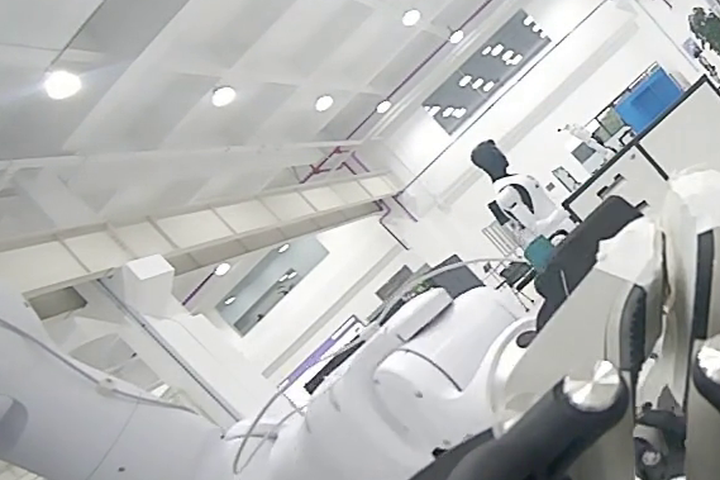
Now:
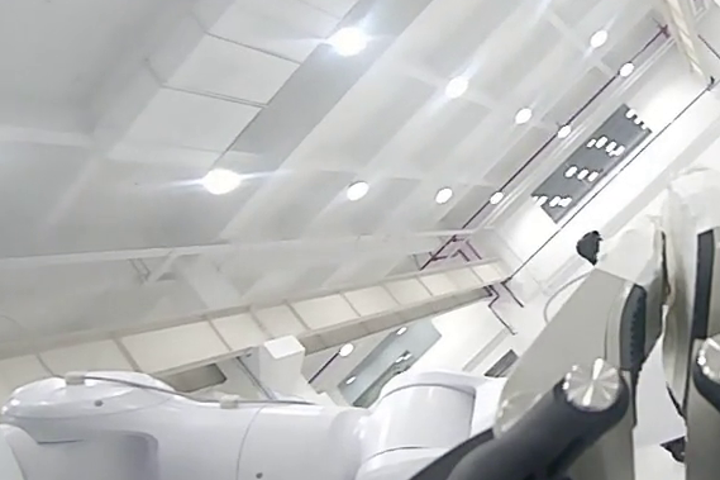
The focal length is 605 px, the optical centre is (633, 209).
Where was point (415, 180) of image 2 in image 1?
[291, 86]
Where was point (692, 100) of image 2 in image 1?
[593, 9]
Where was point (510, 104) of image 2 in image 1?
[396, 4]
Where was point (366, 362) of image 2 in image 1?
[246, 282]
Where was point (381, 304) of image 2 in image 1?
[259, 220]
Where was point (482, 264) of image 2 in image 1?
[371, 177]
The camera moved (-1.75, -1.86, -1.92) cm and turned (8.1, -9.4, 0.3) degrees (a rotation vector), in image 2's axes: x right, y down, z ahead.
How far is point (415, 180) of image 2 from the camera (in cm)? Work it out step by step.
In image 1: (291, 86)
Lens distortion: too large to triangulate
Depth by eye ≈ 603.1 cm
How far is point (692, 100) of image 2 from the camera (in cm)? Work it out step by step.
In image 1: (593, 9)
Lens distortion: small
With the camera's turn undone = (593, 9) rotated by (-8.1, 9.4, -0.3) degrees = (692, 100)
Disparity in x = 692 - 692 = 0 px, too small to triangulate
Depth by eye ≈ 648.1 cm
